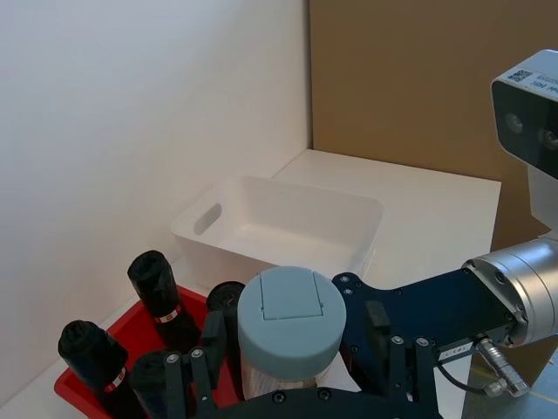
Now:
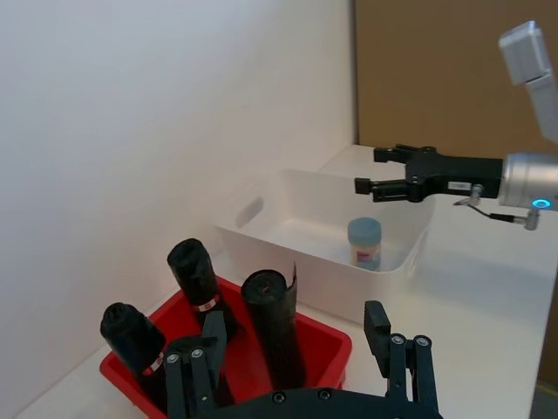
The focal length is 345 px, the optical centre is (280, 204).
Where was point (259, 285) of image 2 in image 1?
[224, 297]
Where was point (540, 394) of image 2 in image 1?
[474, 377]
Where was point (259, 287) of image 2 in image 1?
[224, 299]
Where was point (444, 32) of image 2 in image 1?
[389, 47]
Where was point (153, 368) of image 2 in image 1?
[115, 384]
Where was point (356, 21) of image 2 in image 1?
[308, 31]
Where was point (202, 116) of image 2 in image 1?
[158, 124]
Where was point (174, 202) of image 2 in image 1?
[130, 212]
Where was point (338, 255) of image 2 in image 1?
[295, 259]
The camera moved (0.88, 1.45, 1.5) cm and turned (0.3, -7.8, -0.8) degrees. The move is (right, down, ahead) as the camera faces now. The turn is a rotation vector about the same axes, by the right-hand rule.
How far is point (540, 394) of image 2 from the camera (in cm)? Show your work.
Same point in image 1: (474, 377)
Lens distortion: small
With the camera's turn undone = (474, 377) rotated by (-0.3, 7.8, 0.8) degrees = (539, 399)
Shift in y = 399 - 394 = 5 px, too small to triangulate
Estimated depth ≈ 99.6 cm
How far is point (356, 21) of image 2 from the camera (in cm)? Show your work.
Same point in image 1: (308, 31)
Lens distortion: small
With the camera's turn undone = (308, 31) rotated by (-0.3, 7.8, 0.8) degrees = (358, 30)
Shift in y = 30 - 21 = 9 px, too small to triangulate
Estimated depth ≈ 81.8 cm
